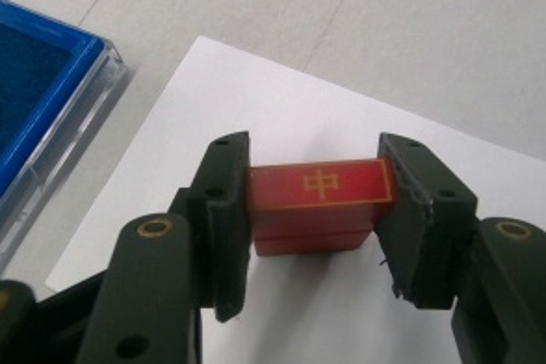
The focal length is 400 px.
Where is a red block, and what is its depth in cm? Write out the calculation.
Location: (316, 201)
Edges: (250, 212), (391, 202)
Apparent size = sqrt((391 - 250)**2 + (212 - 202)**2) = 141 px
True size ~ 3.4 cm
Distance = focal length * true size / apparent size = 400 * 3.4 / 141 = 9.6 cm
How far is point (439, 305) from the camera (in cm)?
9.0
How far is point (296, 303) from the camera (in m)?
0.123
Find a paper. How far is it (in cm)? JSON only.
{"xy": [338, 357], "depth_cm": 11.7}
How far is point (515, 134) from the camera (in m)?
0.136
